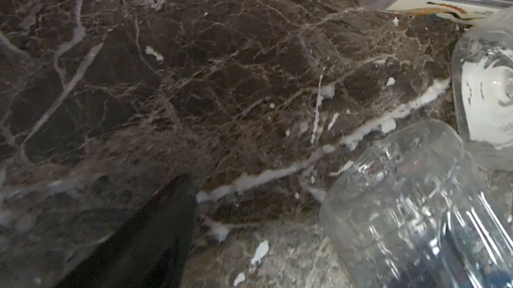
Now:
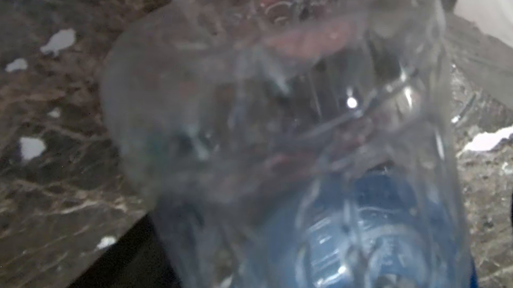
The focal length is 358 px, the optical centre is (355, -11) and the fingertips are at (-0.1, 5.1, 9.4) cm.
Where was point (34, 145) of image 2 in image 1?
out of view
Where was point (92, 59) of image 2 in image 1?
[279, 258]
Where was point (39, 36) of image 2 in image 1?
[249, 252]
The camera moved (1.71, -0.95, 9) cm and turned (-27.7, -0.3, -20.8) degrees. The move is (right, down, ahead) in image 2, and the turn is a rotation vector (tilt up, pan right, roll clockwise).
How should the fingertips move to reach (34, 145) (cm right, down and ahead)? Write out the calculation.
In image 1: out of view, so can't triangulate
Depth by eye ≈ 9.9 cm
Right of the camera ≈ -8.9 cm
Down from the camera ≈ 4.1 cm
Offset = (right, down, depth) - fingertips = (-8.9, 4.1, 9.9) - (-0.1, 5.1, 9.4) = (-8.8, -1.0, 0.5) cm
Would closing now pinch that exact spot? no
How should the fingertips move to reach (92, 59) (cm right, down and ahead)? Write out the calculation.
In image 1: (279, 258)
Lens distortion: small
With the camera's turn undone = (279, 258) rotated by (27.7, 0.3, 20.8) degrees = (247, 16)
Disparity in x = 247 - 92 = 155 px
Pixels from centre = 247 - 355 = -108 px
Depth = (focal length × move right - pixels from centre × move ahead) / disparity = (358 × 1.71 - (-108) × 9) / 155 = (612.18 - (-972)) / 155 = 1584.18 / 155 = 10.2 cm
Right of the camera = (x - centre x) × depth / focal length = (92 - 355) × 10.2 / 358 = -7.5 cm
Down from the camera = (y - centre y) × depth / focal length = (59 - (-11)) × 10.2 / 358 = 2.0 cm
Offset = (right, down, depth) - fingertips = (-7.5, 2.0, 10.2) - (-0.1, 5.1, 9.4) = (-7.4, -3.1, 0.8) cm
Would closing now pinch that exact spot? no
